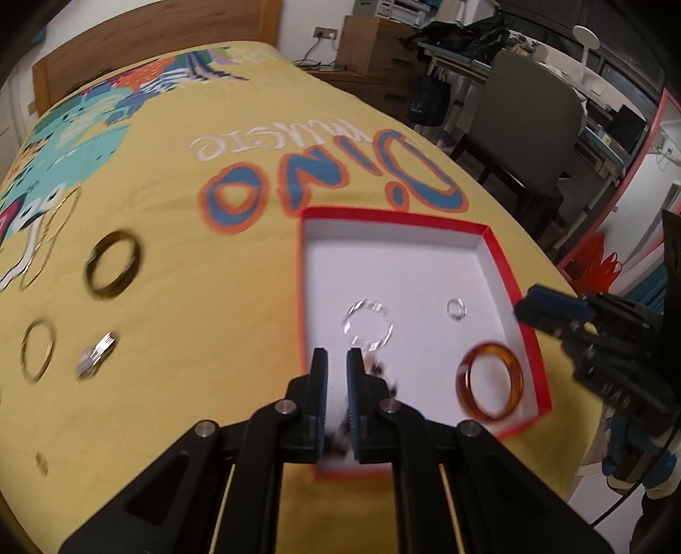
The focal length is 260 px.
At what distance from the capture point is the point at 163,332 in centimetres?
16.8

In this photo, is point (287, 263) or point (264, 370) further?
point (287, 263)

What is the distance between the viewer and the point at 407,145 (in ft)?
1.300

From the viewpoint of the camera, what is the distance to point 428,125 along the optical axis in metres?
1.356

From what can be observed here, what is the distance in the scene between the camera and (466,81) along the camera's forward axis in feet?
3.733

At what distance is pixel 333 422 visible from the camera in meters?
0.159

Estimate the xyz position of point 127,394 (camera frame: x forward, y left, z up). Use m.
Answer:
(0.136, 0.156, -0.080)

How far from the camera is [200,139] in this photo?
326 mm

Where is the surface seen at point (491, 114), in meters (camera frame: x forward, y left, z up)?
(0.661, -0.555, 0.619)

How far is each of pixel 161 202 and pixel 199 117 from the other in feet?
0.955

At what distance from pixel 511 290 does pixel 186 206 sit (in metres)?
0.347

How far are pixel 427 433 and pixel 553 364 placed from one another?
0.270 m

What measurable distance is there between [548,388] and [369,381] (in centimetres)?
19.2

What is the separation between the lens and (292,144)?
0.334 metres

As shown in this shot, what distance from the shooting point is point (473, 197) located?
35.1cm

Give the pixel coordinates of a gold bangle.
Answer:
[113, 264]

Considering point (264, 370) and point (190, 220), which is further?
point (190, 220)

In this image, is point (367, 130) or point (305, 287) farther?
point (367, 130)
